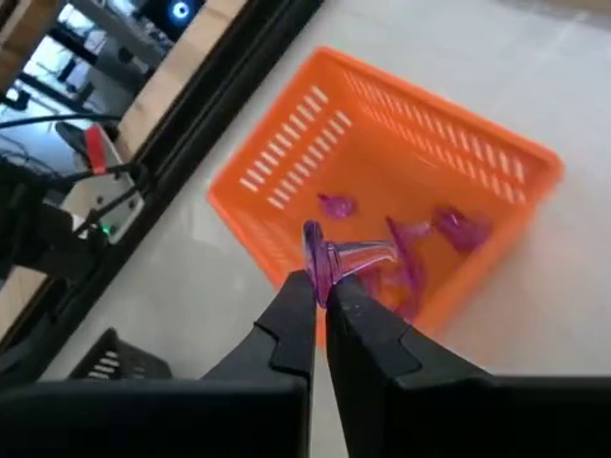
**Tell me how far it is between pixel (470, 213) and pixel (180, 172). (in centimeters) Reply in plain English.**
The distance of pixel (470, 213) from pixel (180, 172) is about 25.4 centimeters.

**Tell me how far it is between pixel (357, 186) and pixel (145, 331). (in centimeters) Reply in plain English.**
The distance of pixel (357, 186) from pixel (145, 331) is about 21.2 centimeters.

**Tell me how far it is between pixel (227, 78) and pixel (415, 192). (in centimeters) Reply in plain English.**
The distance of pixel (227, 78) from pixel (415, 192) is about 21.5 centimeters.

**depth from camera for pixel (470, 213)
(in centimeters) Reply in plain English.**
Pixel (470, 213) lies at roughly 21.6 centimeters from the camera.

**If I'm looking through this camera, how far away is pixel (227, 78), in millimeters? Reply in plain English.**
The range from the camera to pixel (227, 78) is 365 millimeters.

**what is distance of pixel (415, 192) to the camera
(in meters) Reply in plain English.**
From where the picture was taken, pixel (415, 192) is about 0.239 meters away.

